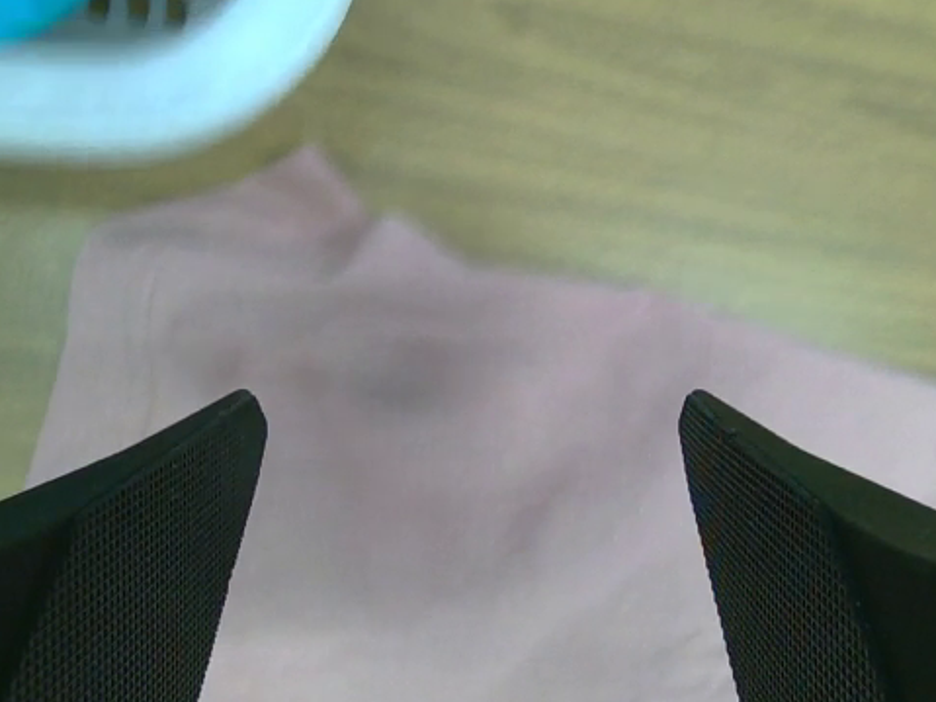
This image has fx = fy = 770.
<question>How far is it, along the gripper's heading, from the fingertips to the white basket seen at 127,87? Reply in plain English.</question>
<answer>The white basket seen at 127,87: 11 mm.</answer>
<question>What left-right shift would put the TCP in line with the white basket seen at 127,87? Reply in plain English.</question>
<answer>45 mm left or so.</answer>
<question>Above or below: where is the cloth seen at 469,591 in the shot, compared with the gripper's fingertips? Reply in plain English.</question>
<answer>The cloth seen at 469,591 appears below the gripper's fingertips in the shot.</answer>
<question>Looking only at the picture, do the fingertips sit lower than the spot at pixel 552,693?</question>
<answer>No.</answer>
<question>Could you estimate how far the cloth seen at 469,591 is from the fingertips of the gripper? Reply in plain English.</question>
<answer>It's 98 mm.</answer>
